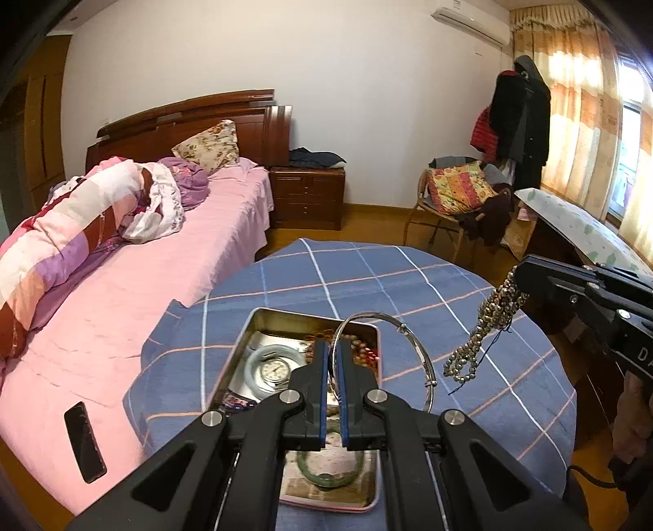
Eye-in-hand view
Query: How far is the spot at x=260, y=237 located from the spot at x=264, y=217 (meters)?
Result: 0.17 m
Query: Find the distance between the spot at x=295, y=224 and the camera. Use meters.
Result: 1.84 m
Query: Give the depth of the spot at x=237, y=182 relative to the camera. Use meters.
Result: 1.36 m
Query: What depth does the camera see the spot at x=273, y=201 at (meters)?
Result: 1.72 m
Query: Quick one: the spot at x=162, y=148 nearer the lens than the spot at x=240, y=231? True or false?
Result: false
